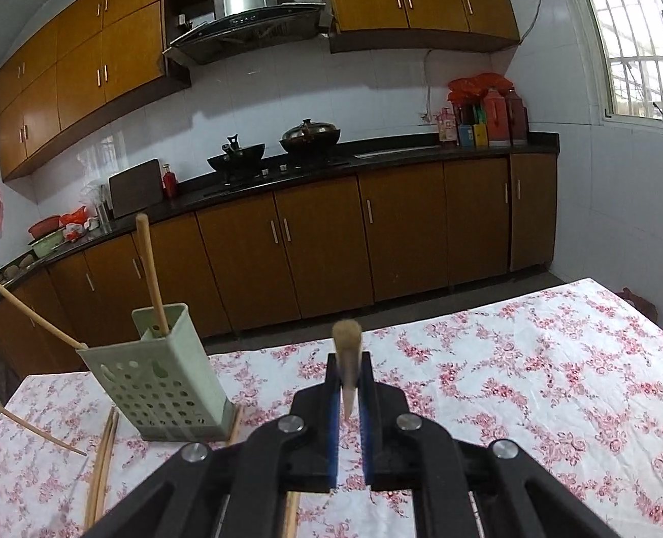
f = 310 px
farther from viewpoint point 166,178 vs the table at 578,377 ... point 166,178
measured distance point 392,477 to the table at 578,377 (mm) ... 348
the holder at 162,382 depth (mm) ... 253
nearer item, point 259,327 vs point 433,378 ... point 433,378
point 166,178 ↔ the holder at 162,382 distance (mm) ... 1850
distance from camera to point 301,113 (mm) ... 1737
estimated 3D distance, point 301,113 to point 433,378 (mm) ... 1798
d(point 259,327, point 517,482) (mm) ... 1737
